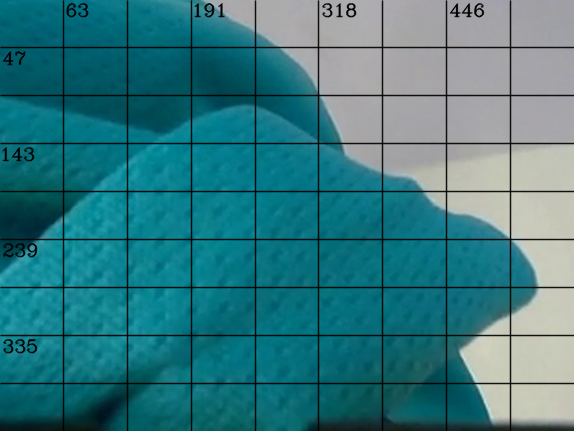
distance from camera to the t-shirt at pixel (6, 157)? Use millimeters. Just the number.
65
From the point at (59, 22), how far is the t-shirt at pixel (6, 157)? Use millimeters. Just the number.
16
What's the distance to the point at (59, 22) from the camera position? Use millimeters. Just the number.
72
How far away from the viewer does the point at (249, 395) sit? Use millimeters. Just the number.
64
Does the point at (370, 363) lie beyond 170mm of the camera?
no
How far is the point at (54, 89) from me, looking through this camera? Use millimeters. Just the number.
71
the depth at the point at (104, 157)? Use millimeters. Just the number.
70
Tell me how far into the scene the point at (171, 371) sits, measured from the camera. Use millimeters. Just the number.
63
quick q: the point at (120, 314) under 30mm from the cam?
no
